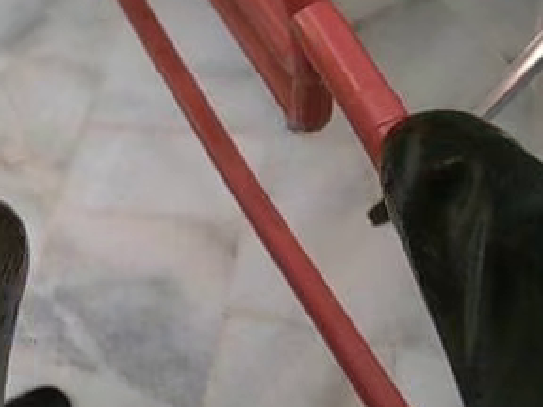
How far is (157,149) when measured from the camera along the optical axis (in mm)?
1033

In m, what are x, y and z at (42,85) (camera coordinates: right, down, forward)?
(-0.334, -0.172, 1.094)

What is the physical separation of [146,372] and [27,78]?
1.634ft

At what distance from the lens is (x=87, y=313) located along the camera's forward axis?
902 mm

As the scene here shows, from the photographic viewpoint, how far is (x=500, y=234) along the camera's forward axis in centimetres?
7.7

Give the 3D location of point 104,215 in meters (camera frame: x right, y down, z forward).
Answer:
(-0.218, 0.016, 0.978)

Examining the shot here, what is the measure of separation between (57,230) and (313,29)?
0.854 meters

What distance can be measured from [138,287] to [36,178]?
22.4 centimetres

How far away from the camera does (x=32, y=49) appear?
3.713 feet

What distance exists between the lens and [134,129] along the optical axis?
1.053 metres

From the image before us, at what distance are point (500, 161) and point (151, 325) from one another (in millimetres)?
840

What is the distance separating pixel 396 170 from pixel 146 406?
2.616 ft

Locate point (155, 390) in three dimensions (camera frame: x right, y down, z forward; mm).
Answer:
(-133, 216, 853)

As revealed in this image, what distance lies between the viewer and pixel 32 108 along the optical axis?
3.519 ft

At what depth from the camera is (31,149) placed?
1.032 metres

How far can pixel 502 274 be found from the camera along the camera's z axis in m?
0.075

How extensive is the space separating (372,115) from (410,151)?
0.051 m

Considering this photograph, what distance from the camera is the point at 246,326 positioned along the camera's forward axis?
2.944 feet
